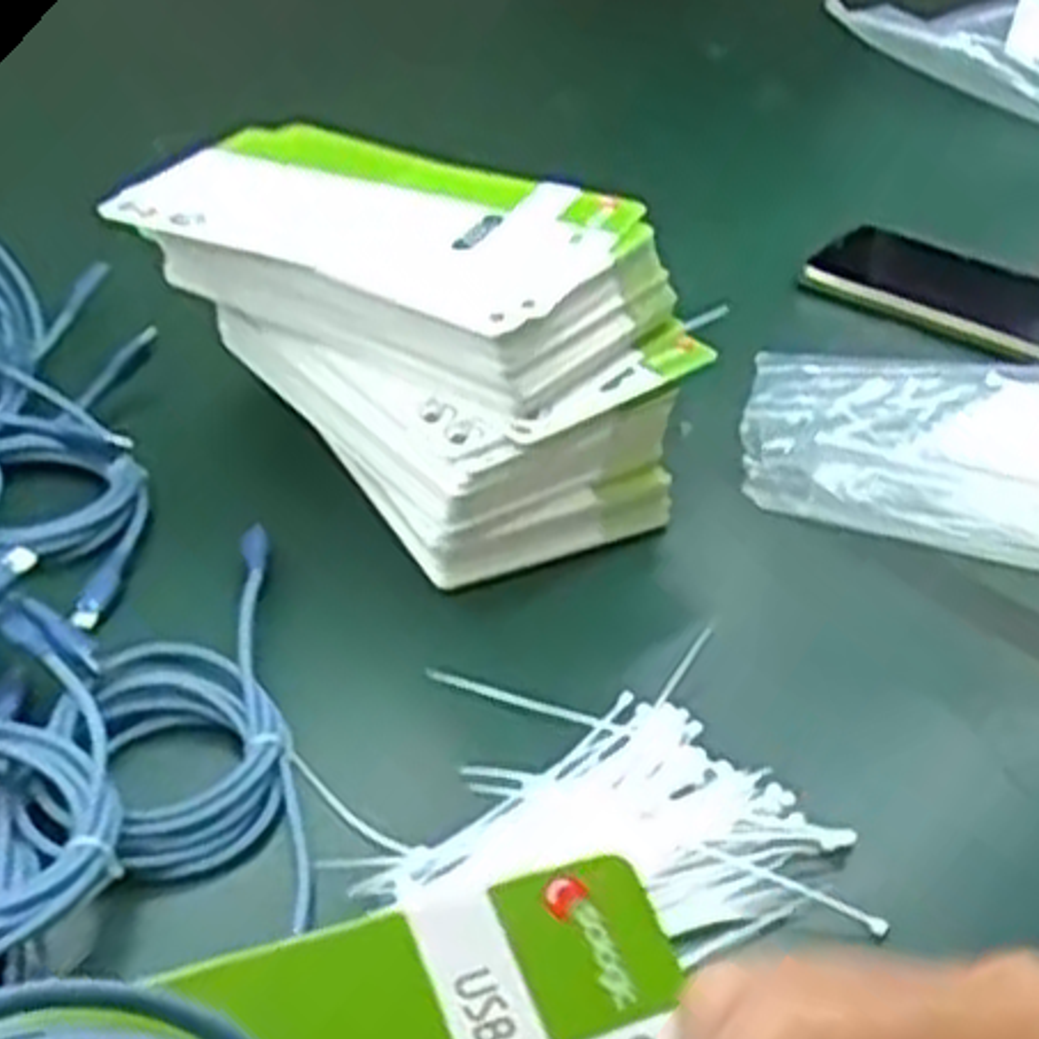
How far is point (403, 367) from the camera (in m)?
0.55
